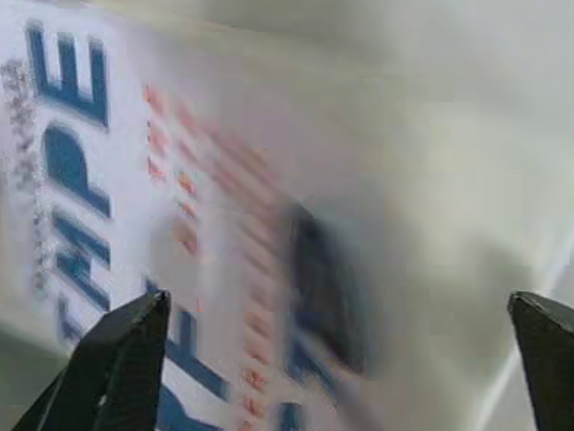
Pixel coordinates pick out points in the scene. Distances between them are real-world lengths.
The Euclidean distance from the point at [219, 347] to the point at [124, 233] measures 5 cm.
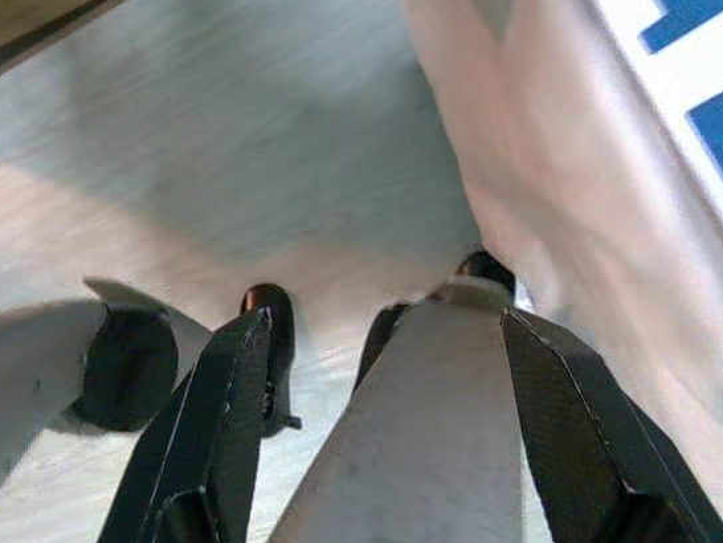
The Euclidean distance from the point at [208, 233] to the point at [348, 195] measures 19 cm.
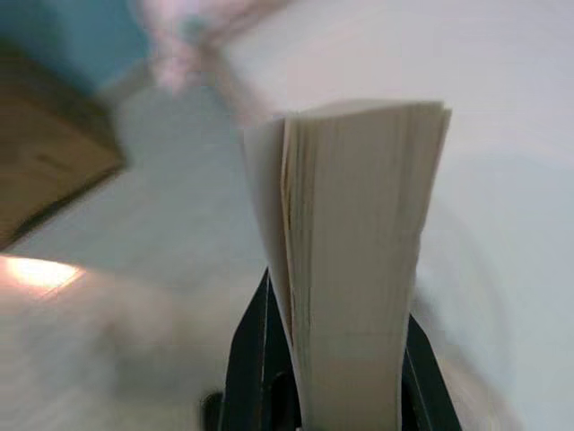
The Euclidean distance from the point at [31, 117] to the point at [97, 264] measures 37 cm.
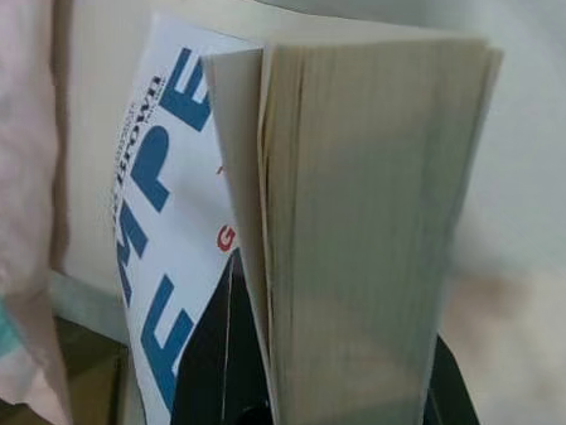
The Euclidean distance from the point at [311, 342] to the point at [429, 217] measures 2 cm.
